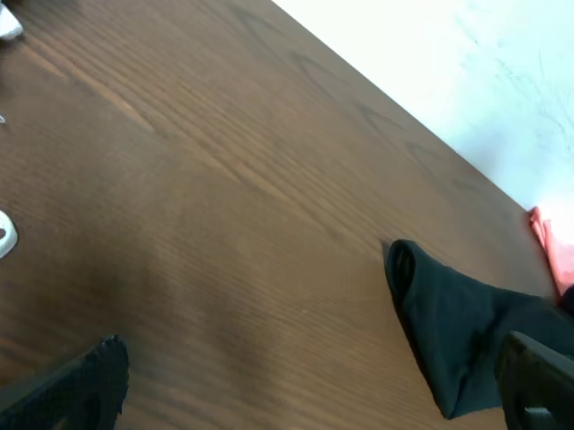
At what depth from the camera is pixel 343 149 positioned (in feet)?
1.424

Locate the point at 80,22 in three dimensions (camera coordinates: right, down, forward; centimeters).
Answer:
(-15.5, -14.5, 29.7)

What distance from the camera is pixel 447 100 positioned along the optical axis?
60.3cm

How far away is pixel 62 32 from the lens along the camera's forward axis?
0.281 m

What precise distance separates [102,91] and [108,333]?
170 millimetres

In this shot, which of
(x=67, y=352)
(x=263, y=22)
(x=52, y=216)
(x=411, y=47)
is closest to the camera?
(x=67, y=352)

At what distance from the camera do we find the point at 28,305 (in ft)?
0.605

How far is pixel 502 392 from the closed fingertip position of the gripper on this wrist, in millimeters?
52

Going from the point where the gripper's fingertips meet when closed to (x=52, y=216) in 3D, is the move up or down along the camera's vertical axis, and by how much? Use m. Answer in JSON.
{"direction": "up", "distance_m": 0.033}

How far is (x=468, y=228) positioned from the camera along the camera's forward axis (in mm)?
527

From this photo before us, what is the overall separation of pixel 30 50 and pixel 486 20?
0.530 meters

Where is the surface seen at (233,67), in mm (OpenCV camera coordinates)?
(-53, -147, 389)

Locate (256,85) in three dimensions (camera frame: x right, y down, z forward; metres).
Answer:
(-0.030, -0.132, 0.396)

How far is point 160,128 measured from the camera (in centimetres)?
29.0

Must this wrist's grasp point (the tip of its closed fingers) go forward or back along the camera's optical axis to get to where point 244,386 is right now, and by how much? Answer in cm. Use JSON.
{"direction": "forward", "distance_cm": 12.9}

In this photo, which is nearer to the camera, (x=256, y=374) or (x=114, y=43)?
(x=256, y=374)

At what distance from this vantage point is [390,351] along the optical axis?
1.017 feet

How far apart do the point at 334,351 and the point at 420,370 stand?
0.312 feet

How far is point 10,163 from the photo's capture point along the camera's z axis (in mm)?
214

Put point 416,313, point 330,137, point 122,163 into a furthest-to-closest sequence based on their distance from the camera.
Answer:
point 330,137
point 416,313
point 122,163

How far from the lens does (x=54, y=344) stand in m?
0.182

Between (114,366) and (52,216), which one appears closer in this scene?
(114,366)

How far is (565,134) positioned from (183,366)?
692 millimetres

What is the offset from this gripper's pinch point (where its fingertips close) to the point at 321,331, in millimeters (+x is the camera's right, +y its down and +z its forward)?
(21, 50, 184)

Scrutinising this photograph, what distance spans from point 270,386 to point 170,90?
23.6 cm

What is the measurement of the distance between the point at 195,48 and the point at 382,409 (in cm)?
34.6

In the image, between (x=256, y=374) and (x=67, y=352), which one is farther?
(x=256, y=374)
